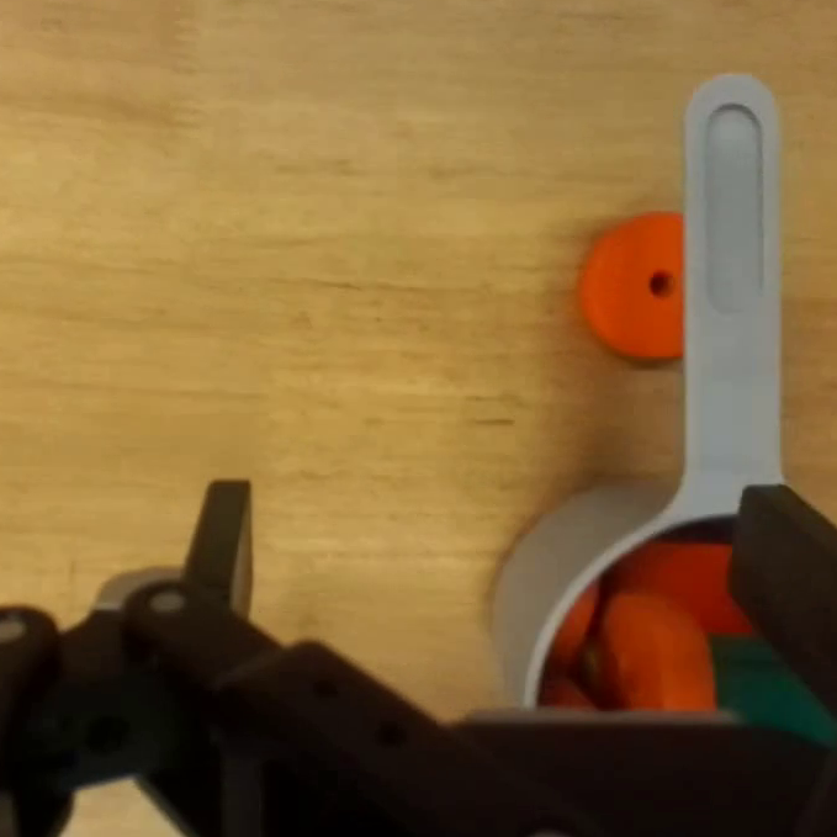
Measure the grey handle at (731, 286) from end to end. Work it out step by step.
Actual span: about 8.1 cm
Edge pixels: (731, 490), (733, 75)
Span in pixels = sqrt((733 - 731)^2 + (490 - 75)^2) = 415 px
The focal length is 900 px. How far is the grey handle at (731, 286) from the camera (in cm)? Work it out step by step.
Distance = focal length * actual span / span in pixels = 900 * 8.1 / 415 = 17.6 cm
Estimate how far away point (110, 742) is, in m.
0.114
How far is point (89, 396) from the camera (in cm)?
23.1
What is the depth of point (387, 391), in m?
0.235
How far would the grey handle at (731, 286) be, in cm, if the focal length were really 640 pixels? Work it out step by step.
Distance = focal length * actual span / span in pixels = 640 * 8.1 / 415 = 12.5 cm
